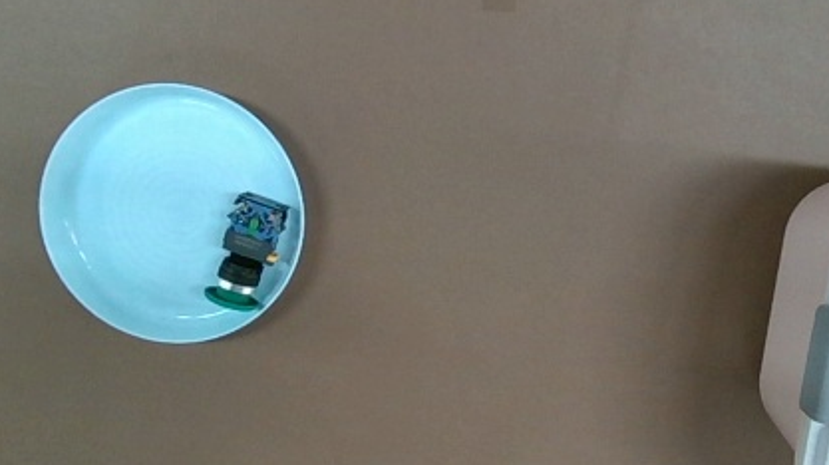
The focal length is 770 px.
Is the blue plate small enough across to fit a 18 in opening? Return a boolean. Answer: True
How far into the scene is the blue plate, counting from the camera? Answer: 21.6 in.
